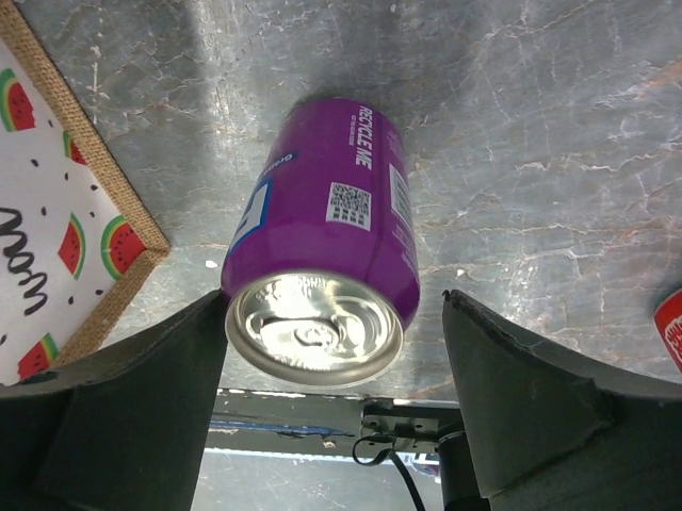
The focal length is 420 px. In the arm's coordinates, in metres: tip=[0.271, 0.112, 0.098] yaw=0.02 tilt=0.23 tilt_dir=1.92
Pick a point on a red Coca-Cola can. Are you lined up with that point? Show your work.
Red Coca-Cola can: at (668, 314)
Going straight down, the gripper lands at: (335, 303)
Gap right in the image ≈ 0.196 m
Gap up in the image ≈ -0.074 m
Image right, in the arm's axes = (cos(yaw), sin(yaw)) = (cos(0.02), sin(0.02)) = (1.000, 0.020)
Image up, in the arm's axes = (-sin(yaw), cos(yaw)) = (-0.020, 1.000)
Move = gap right × image right + gap up × image up = 0.196 × (1.000, 0.020) + (-0.074) × (-0.020, 1.000) = (0.197, -0.070) m
New position = tip + move = (0.271, 0.112) + (0.197, -0.070) = (0.468, 0.042) m
Distance to move = √(0.197² + (-0.070)²) = 0.209 m
Lined up (within 0.02 m)? 0.209 ≥ 0.02, so no
